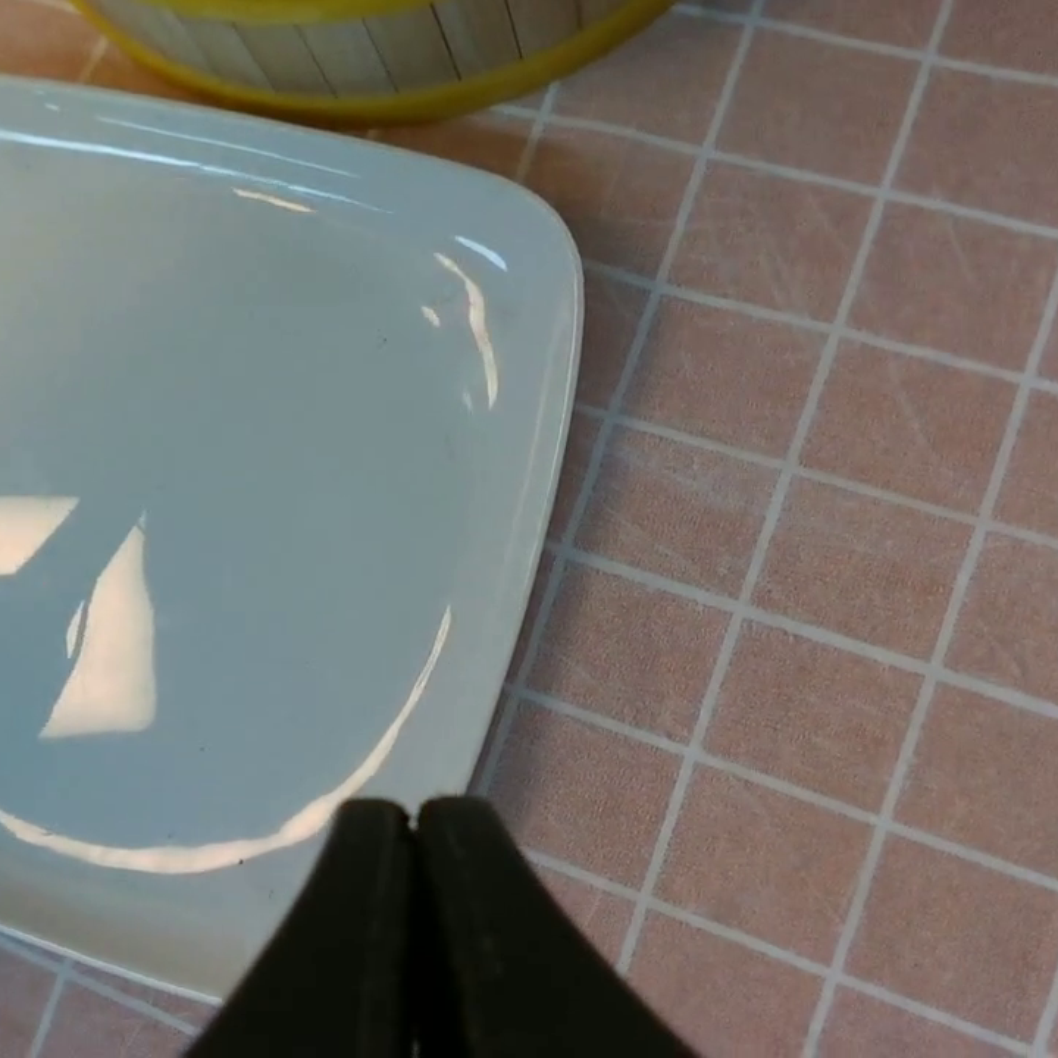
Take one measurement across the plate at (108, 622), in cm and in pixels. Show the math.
Actual size ≈ 23.9 cm
Opposite edges: (4, 931), (280, 124)
Size in pixels = √((280 − 4)² + (931 − 124)²) = 853 px
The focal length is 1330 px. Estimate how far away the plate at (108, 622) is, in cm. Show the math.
Depth = focal length × actual size ÷ size in pixels = 1330 × 23.9 ÷ 853 = 37.3 cm
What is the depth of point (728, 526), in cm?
35.0
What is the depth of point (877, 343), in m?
0.348
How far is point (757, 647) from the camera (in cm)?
34.4
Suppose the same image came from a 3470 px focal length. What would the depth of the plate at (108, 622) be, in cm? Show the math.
Depth = focal length × actual size ÷ size in pixels = 3470 × 23.9 ÷ 853 = 97.2 cm
